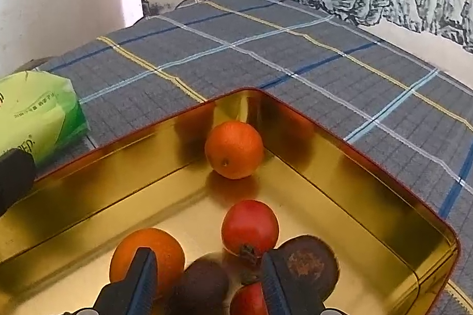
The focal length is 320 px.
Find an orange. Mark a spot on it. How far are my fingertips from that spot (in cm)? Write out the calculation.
Where the fingertips would meet: pixel (209, 260), depth: about 12.9 cm
Orange: pixel (232, 143), depth: about 19.9 cm
Forward = object depth - fingertip depth = 19.9 - 12.9 = 7.0 cm
Right of the fingertips: about 1.5 cm
Down from the fingertips: about -5.5 cm
Straight-line distance = sqrt(forward^2 + right^2 + down^2) = sqrt(7.0^2 + 1.5^2 + (-5.5)^2) = 9.0 cm
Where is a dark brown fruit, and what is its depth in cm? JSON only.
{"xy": [313, 262], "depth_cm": 15.0}
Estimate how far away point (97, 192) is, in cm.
19.2
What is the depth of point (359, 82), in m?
0.33
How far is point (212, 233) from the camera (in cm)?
19.5
